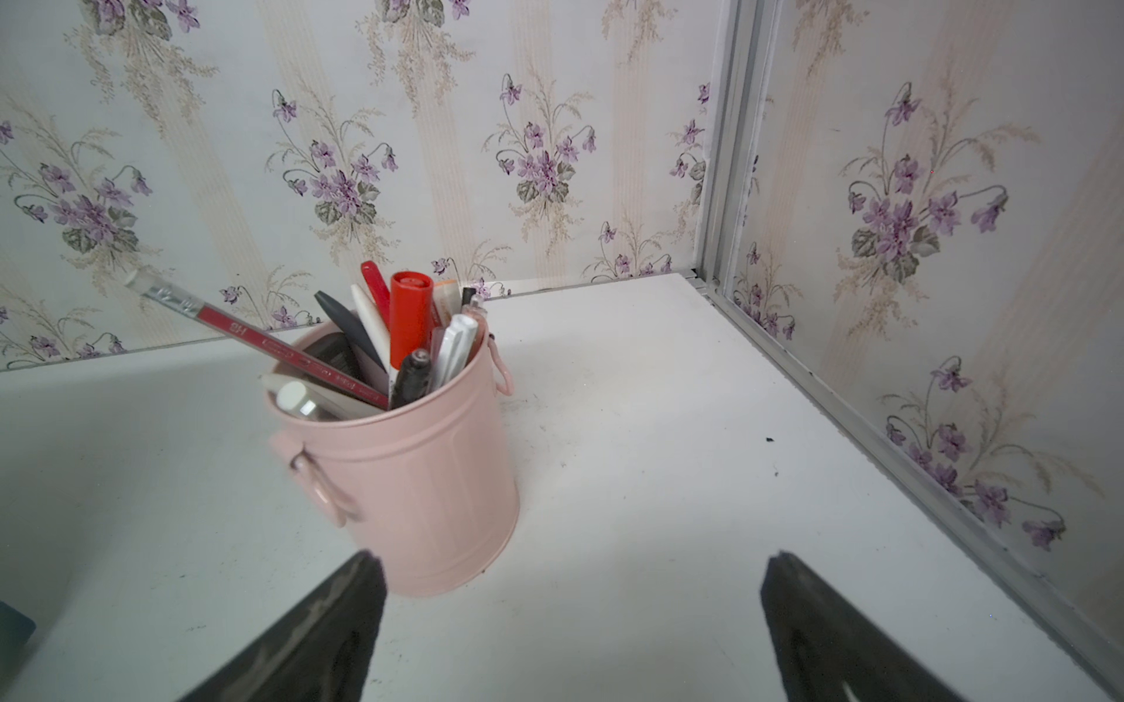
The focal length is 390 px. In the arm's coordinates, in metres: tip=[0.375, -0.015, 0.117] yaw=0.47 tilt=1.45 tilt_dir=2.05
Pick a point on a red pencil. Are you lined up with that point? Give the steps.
Red pencil: at (255, 341)
Where the gripper would land if it went straight down: below the image
Offset right in the image ≈ -0.117 m
Offset up in the image ≈ 0.073 m
Image right, in the arm's axes = (cos(yaw), sin(yaw)) = (cos(0.47), sin(0.47)) = (0.892, 0.453)
Image up, in the arm's axes = (-sin(yaw), cos(yaw)) = (-0.453, 0.892)
Move = offset right * image right + offset up * image up = -0.117 * (0.892, 0.453) + 0.073 * (-0.453, 0.892) = (-0.137, 0.012) m
Goal = tip + move = (0.375, -0.015) + (-0.137, 0.012) = (0.238, -0.003) m
Distance to move = sqrt((-0.137)^2 + 0.012^2) = 0.138 m
Lined up (within 0.02 m)? 0.138 >= 0.02, so no
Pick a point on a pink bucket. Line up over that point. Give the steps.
Pink bucket: at (420, 487)
Where the gripper would land if it went straight down: below the image
Offset right in the image ≈ -0.064 m
Offset up in the image ≈ 0.057 m
Image right, in the arm's axes = (cos(yaw), sin(yaw)) = (cos(0.47), sin(0.47)) = (0.892, 0.453)
Image up, in the arm's axes = (-sin(yaw), cos(yaw)) = (-0.453, 0.892)
Move = offset right * image right + offset up * image up = -0.064 * (0.892, 0.453) + 0.057 * (-0.453, 0.892) = (-0.083, 0.022) m
Goal = tip + move = (0.375, -0.015) + (-0.083, 0.022) = (0.292, 0.007) m
Distance to move = sqrt((-0.083)^2 + 0.022^2) = 0.086 m
Lined up before the move (within 0.02 m)? 0.086 >= 0.02, so no
